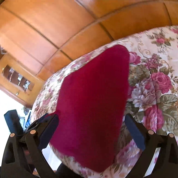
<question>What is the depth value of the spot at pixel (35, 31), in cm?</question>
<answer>It's roughly 46.7 centimeters from the lens.</answer>
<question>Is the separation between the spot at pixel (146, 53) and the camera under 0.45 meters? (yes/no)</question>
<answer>yes</answer>
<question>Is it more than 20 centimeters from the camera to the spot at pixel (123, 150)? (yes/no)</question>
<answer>no</answer>
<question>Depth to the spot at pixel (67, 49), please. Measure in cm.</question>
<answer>Roughly 60.9 centimeters from the viewpoint.</answer>
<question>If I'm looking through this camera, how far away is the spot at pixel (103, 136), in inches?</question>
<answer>I'd say 5.9 inches.</answer>
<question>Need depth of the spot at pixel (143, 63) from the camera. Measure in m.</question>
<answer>Estimated at 0.190 meters.</answer>
